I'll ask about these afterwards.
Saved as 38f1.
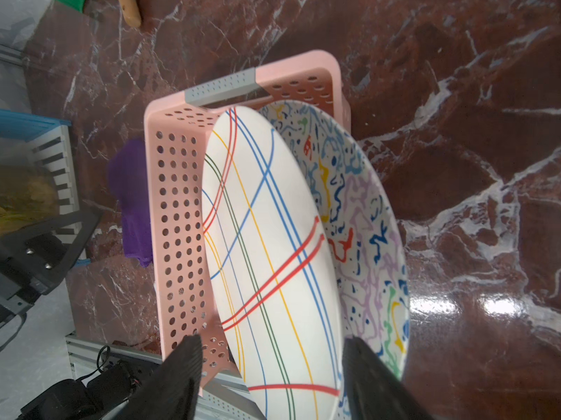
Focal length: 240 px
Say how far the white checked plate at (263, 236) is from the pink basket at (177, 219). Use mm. I get 172 millimetres.
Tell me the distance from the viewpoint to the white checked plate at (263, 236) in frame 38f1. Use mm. 180 millimetres from the camera.
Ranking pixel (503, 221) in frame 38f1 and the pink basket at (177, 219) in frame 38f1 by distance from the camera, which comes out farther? I'd go with the pink basket at (177, 219) in frame 38f1.
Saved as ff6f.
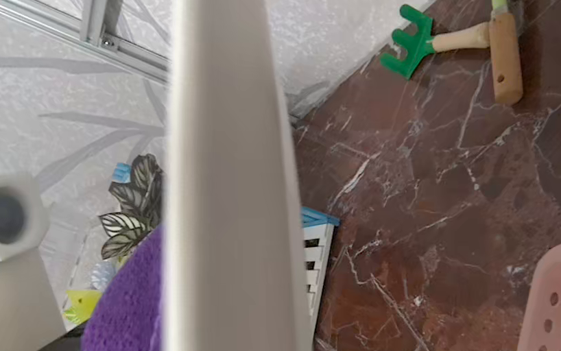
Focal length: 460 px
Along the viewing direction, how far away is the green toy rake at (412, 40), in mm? It's about 591 millimetres away.
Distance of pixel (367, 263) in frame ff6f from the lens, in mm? Around 560 millimetres.
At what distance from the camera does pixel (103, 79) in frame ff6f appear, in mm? 841 millimetres.
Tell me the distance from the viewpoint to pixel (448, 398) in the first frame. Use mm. The depth is 218 millimetres.
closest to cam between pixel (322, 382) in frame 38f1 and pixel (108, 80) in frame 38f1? Looks like pixel (322, 382) in frame 38f1.
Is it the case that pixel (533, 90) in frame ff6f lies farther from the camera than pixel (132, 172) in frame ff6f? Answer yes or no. no
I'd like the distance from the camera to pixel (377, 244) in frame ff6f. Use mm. It's roughly 551 millimetres from the lens.
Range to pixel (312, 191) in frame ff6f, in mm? 753 millimetres from the camera.
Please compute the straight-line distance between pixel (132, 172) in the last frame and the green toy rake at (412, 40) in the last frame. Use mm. I get 390 millimetres.
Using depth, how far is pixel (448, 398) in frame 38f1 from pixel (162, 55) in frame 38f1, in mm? I'd say 513 millimetres.
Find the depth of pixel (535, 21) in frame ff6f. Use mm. 443 millimetres from the camera.
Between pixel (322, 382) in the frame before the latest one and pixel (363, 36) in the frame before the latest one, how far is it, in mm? About 265 millimetres.
